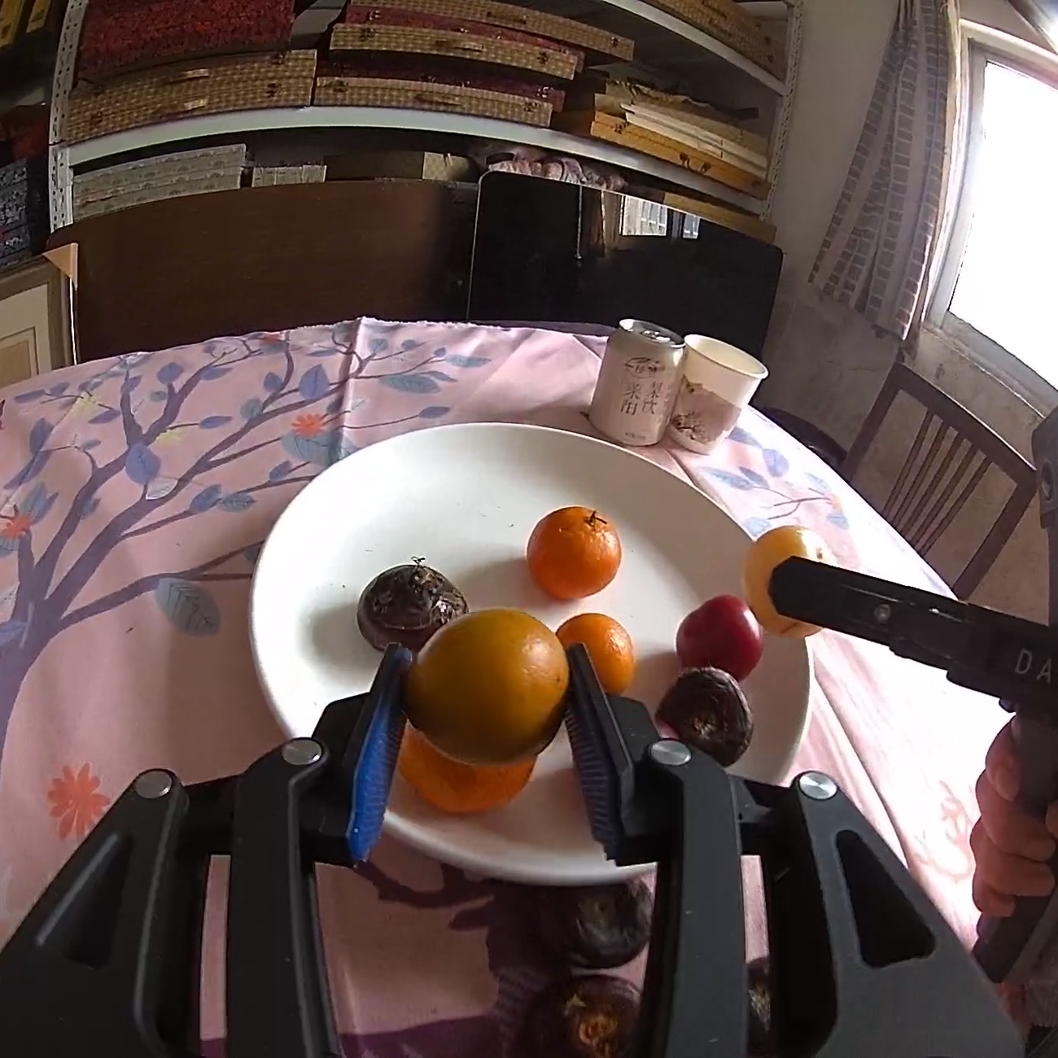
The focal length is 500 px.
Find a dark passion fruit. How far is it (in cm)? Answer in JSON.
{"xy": [410, 601], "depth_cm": 19.4}
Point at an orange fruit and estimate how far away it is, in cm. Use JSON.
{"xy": [573, 553], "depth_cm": 22.4}
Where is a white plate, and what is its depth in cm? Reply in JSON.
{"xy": [460, 497], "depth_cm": 28.4}
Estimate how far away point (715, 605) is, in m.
0.203
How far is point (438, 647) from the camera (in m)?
0.103
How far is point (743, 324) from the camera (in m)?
1.244
